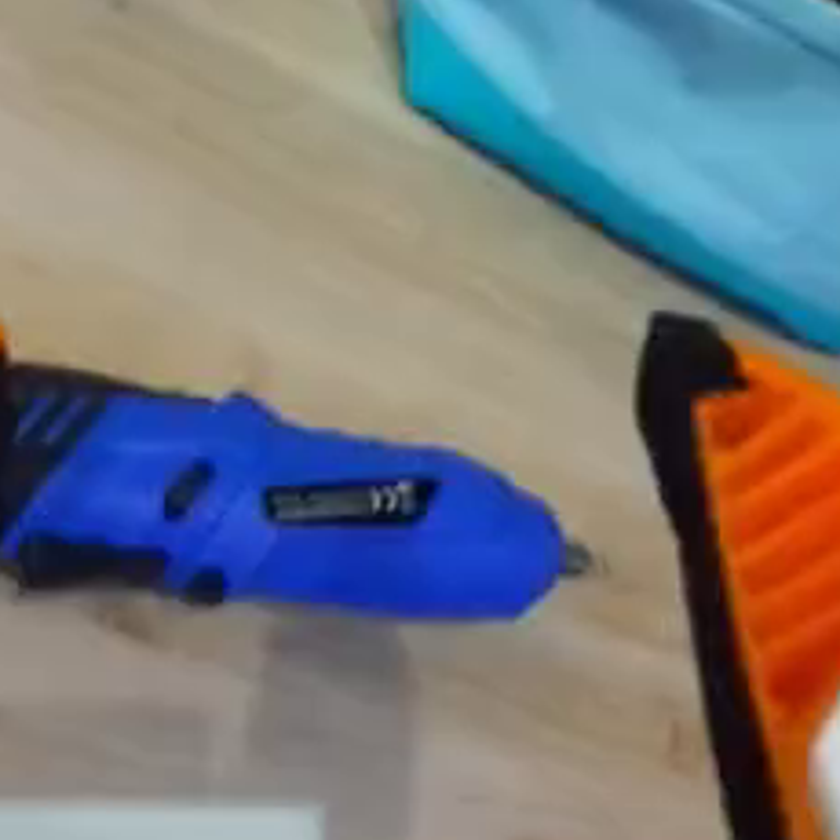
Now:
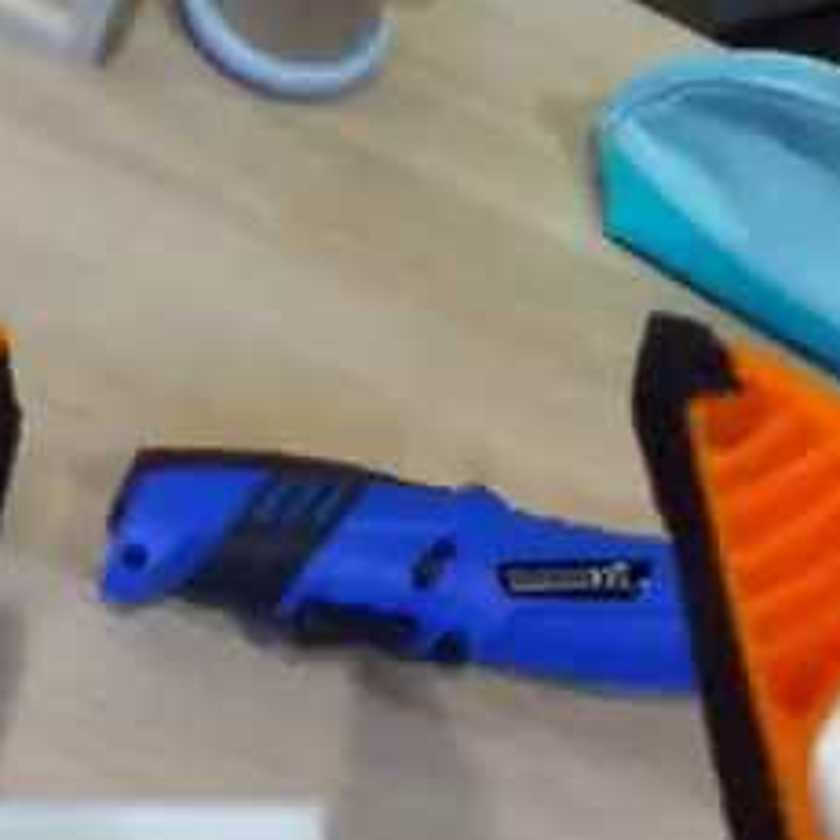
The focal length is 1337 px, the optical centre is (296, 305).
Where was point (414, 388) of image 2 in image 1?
[176, 279]
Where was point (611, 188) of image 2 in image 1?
[412, 46]
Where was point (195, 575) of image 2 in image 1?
out of view
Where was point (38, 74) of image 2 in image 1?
out of view
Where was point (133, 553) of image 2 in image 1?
out of view
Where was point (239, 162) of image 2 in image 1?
out of view
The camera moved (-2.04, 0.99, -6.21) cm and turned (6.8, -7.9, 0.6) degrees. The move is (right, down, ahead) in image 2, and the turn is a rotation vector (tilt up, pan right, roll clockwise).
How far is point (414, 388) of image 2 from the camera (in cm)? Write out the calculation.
Same point in image 1: (176, 279)
Lens distortion: small
Without the rotation = (176, 279) rotated by (-6.8, 7.9, -0.6) degrees = (361, 439)
Disparity in x = 361 - 414 = -53 px
Pixels from centre = 361 - 296 = 65 px
Depth = (focal length × move right - pixels from centre × move ahead) / disparity = (1337 × (-2.04) - 65 × (-6.21)) / (-53) = (-2727.48 - (-403.65)) / (-53) = -2323.83 / (-53) = 43.8 cm
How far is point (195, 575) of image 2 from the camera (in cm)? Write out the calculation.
Same point in image 1: out of view, so can't triangulate
Depth by eye ≈ 35.9 cm
